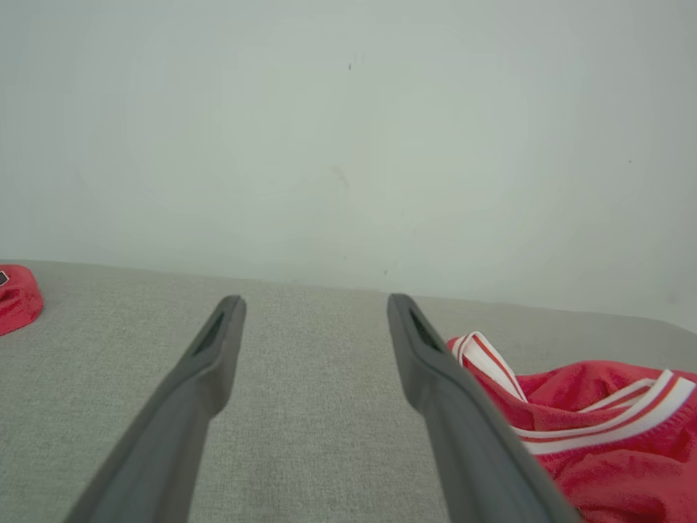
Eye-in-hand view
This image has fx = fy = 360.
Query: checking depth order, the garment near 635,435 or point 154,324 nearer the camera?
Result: the garment near 635,435
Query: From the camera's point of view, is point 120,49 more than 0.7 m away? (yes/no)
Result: no
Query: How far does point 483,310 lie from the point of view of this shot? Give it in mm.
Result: 464 mm
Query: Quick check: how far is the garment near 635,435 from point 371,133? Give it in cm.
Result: 49.4 cm
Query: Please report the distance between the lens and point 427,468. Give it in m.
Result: 0.229 m
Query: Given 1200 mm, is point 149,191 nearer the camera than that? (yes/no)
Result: yes
